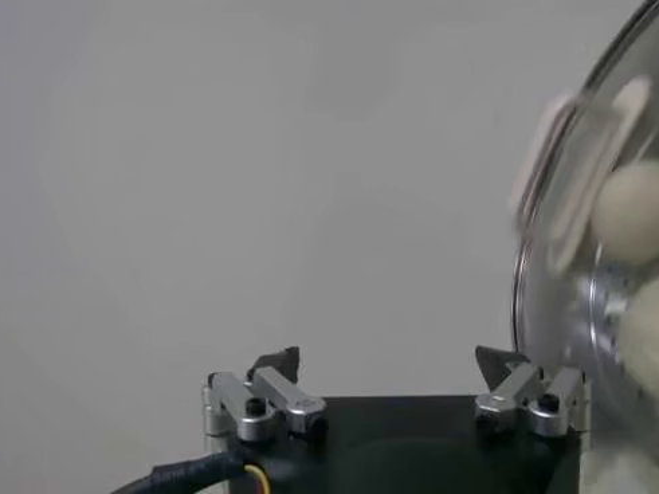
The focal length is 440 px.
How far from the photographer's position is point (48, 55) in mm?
613

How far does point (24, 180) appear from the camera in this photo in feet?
2.098

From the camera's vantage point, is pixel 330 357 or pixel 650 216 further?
pixel 330 357

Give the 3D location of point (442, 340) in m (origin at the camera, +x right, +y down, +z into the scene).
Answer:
(0.158, 0.130, 0.603)

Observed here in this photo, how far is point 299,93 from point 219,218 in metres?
0.198

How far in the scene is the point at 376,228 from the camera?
59.1cm

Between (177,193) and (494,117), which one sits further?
(177,193)

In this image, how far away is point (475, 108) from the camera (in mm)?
556

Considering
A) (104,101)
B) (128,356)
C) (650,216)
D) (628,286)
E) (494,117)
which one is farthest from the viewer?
(128,356)

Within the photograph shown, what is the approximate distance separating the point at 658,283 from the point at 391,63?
419 mm

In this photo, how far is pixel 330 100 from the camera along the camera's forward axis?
1.888ft

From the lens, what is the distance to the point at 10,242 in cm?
65.4

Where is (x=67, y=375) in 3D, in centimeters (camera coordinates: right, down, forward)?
(-38.2, 18.8, 67.3)

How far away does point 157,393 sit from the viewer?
66.1 centimetres

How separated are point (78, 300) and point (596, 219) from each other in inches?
25.98

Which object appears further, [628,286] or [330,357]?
[330,357]

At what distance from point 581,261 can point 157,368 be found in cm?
57.4

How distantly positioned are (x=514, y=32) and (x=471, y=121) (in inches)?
4.73

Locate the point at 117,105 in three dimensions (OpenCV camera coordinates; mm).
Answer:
(-282, -189, 612)

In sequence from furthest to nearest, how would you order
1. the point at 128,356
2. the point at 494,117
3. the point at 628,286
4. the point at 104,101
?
the point at 128,356
the point at 104,101
the point at 494,117
the point at 628,286

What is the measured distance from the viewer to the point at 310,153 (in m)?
0.588

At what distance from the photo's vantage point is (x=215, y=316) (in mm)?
635

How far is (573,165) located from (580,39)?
0.906ft
